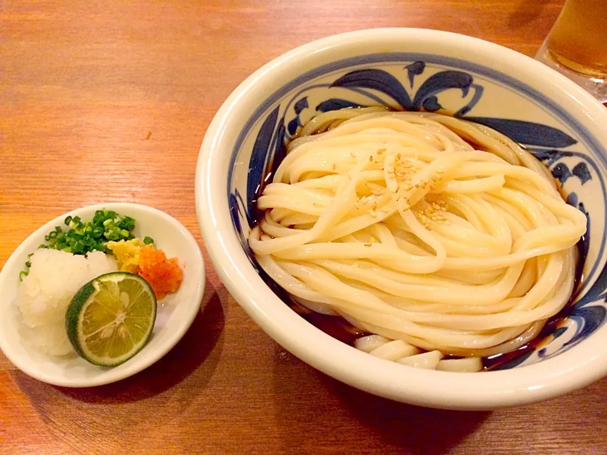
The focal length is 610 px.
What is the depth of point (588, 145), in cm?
24.6
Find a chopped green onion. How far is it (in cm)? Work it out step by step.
Location: (89, 234)
Endpoints: (28, 256), (134, 223)
Size in pixels = √((134 - 28)² + (256 - 223)²) = 111 px
Real size ≈ 5.5 cm
Depth = focal length · real size / size in pixels = 610 · 5.5 / 111 = 30.2 cm
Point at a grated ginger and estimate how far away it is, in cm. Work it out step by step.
Location: (127, 254)
Endpoints: (121, 240), (134, 273)
Size in pixels = √((134 - 121)² + (273 - 240)²) = 35 px
Real size ≈ 1.7 cm
Depth = focal length · real size / size in pixels = 610 · 1.7 / 35 = 29.6 cm
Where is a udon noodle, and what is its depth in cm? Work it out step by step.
Location: (418, 234)
Endpoints: (267, 188), (573, 282)
Size in pixels = √((573 - 267)² + (282 - 188)²) = 320 px
Real size ≈ 12.7 cm
Depth = focal length · real size / size in pixels = 610 · 12.7 / 320 = 24.2 cm
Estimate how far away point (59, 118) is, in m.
0.361
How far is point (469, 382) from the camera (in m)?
0.187
